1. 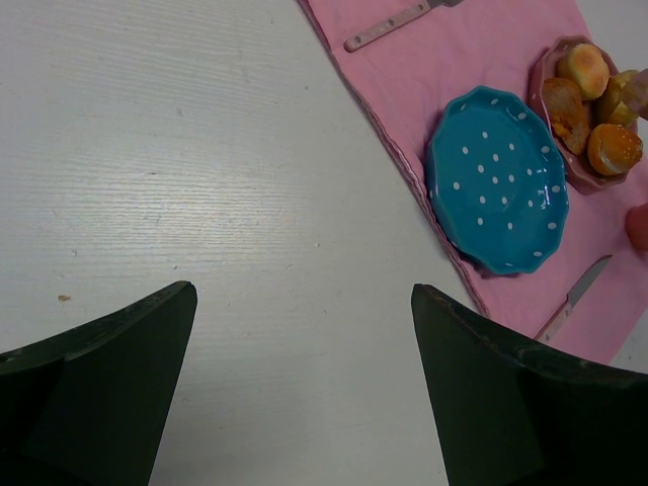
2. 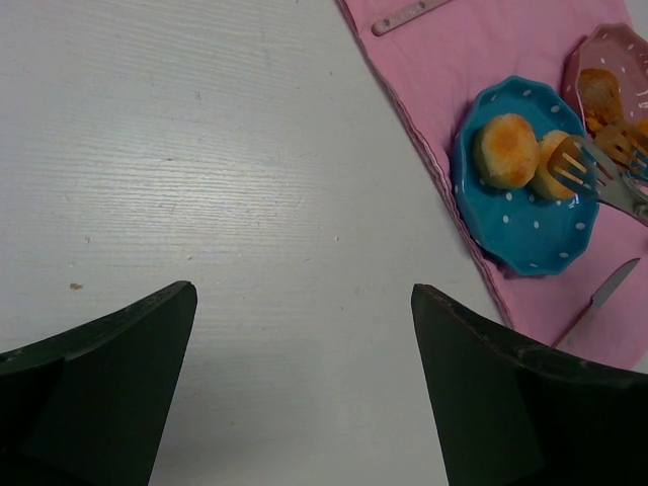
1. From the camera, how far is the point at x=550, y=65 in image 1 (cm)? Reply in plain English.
Looks like 47.7 cm.
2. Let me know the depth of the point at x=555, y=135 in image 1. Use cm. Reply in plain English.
It's roughly 47.0 cm from the lens.
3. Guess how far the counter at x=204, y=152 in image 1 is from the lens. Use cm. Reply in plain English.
30.3 cm from the camera.
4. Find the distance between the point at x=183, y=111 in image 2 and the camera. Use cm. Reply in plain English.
I'd say 28.0 cm.
